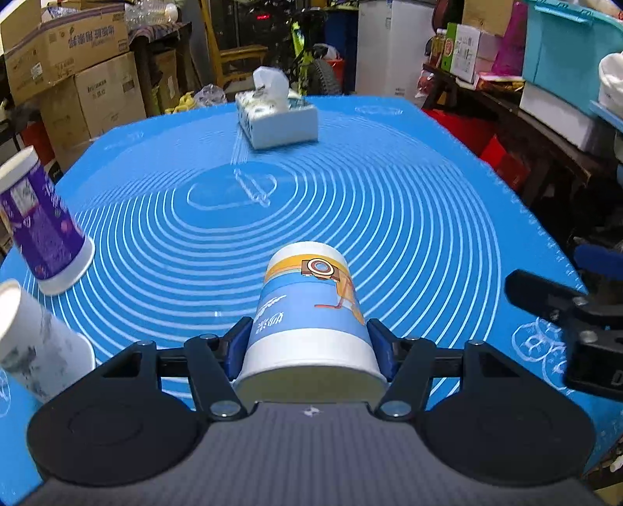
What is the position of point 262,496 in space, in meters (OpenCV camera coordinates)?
(-0.008, 0.040, 0.035)

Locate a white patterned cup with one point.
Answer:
[35, 346]

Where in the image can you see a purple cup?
(43, 225)

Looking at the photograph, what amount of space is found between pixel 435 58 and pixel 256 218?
3.852 feet

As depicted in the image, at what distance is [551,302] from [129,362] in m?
0.164

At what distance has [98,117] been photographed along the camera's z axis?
0.713 meters

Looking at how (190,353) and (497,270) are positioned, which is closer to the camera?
(190,353)

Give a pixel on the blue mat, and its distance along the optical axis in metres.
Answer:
(389, 218), 0.258 metres

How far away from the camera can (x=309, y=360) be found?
0.089 meters

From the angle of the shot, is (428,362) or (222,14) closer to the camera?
(428,362)

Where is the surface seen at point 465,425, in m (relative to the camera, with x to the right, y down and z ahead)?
(0.033, 0.037, 0.048)

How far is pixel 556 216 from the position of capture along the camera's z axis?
1.884ft

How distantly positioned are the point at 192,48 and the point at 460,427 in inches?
86.49

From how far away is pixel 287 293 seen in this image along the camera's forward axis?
12.6 centimetres

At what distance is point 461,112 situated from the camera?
1.024 meters

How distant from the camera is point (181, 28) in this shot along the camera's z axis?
1.140m

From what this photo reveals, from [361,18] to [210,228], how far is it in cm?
183.7

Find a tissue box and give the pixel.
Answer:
[278, 116]

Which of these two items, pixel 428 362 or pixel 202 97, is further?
pixel 202 97

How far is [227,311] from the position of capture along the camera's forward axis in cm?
19.0

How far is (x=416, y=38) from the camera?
40.64 inches
